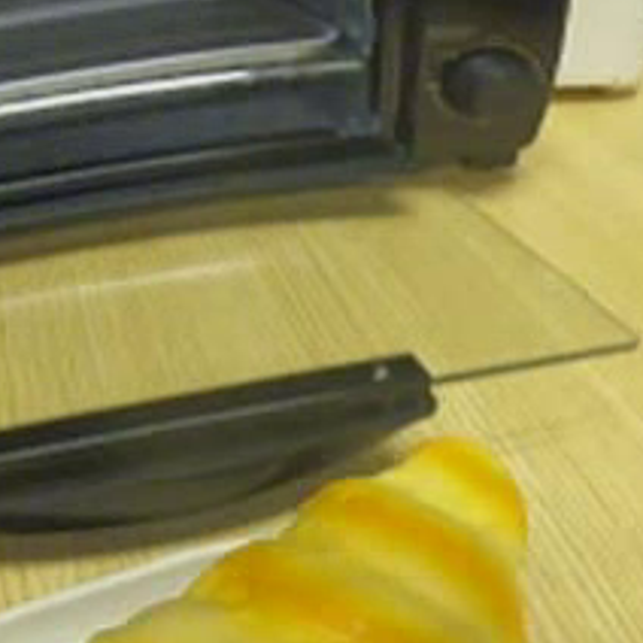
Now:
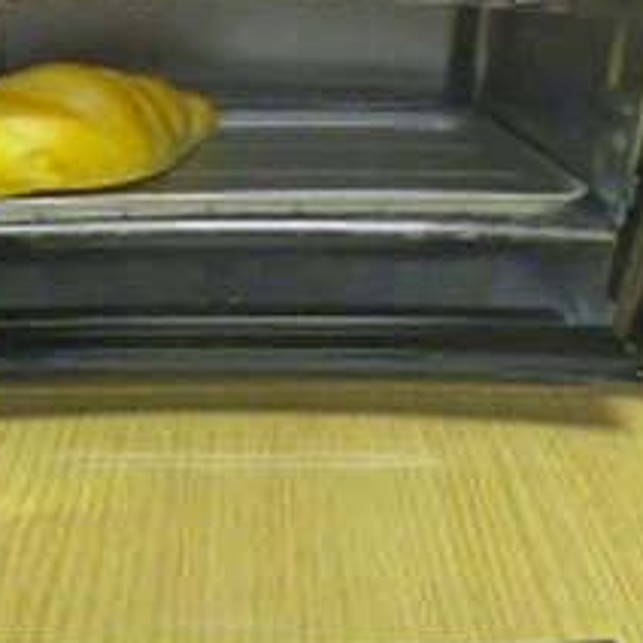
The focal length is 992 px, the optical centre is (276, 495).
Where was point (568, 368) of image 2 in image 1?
[351, 172]
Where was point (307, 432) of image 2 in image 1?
[145, 255]
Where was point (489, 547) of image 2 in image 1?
[311, 320]
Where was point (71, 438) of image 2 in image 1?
out of view
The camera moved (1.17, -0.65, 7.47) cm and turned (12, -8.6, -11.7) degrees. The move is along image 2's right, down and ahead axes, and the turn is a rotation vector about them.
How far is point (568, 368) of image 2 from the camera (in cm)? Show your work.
Match in image 1: (351, 172)
Lens distortion: too large to triangulate
Estimated depth ≈ 32.8 cm
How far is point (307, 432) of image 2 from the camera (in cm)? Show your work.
Match in image 1: (145, 255)
Lens distortion: too large to triangulate
Estimated depth ≈ 33.0 cm
